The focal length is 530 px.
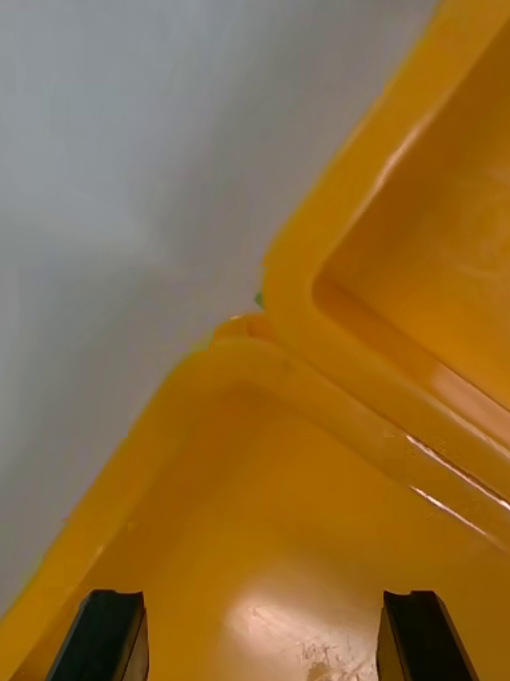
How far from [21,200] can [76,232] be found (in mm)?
25

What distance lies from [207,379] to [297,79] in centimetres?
12.2

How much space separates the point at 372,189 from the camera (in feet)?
0.48

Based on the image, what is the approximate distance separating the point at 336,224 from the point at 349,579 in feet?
0.61

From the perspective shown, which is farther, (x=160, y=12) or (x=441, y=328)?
(x=441, y=328)

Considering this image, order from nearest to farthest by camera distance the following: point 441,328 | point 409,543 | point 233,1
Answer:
point 233,1
point 441,328
point 409,543

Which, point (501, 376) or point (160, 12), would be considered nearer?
point (160, 12)

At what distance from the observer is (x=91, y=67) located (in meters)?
0.20

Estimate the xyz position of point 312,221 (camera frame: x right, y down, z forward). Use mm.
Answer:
(16, -33, 149)

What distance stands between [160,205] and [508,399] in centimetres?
16.9

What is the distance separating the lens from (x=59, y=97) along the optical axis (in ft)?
0.67

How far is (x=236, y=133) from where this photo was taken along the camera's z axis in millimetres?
205

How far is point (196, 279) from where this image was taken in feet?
0.72

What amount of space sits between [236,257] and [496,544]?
14.3 centimetres

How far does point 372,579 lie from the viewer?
0.25 meters

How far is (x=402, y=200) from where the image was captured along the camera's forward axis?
0.684ft

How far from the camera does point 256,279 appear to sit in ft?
0.73

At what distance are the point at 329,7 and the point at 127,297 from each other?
136mm

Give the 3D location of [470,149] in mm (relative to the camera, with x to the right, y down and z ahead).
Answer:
(84, -74, 202)

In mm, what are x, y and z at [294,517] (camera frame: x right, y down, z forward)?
(19, 84, 247)

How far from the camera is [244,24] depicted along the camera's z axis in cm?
19.5

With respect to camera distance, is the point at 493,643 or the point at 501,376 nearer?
the point at 501,376

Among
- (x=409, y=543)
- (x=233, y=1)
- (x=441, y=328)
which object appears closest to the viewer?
(x=233, y=1)
